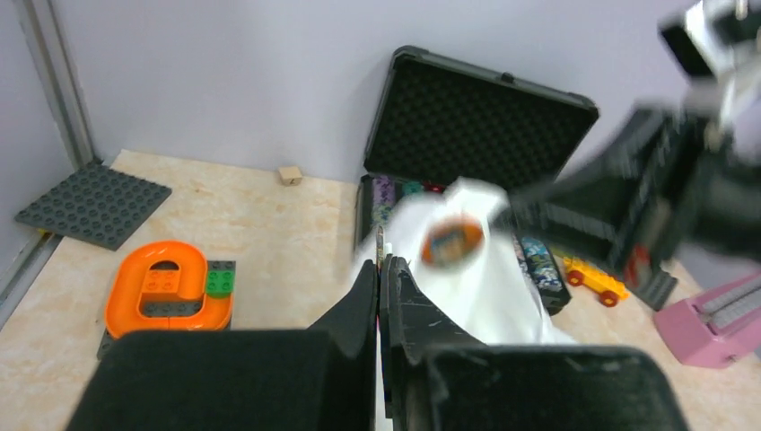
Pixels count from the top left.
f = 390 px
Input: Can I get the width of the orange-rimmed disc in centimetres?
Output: 2.5 cm
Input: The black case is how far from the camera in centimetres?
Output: 60.3 cm
